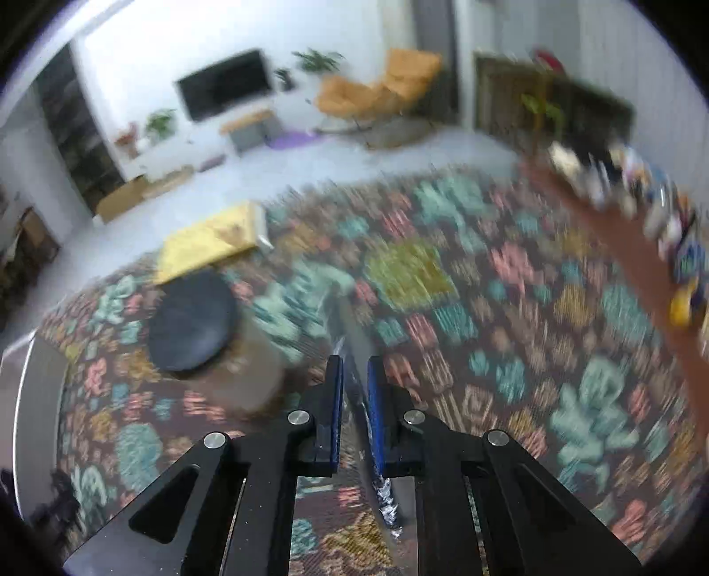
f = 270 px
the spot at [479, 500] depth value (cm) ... 5
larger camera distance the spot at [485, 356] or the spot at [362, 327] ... spot at [362, 327]
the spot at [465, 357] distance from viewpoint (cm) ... 23
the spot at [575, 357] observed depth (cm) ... 20
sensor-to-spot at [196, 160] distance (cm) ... 220
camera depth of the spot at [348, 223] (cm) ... 37
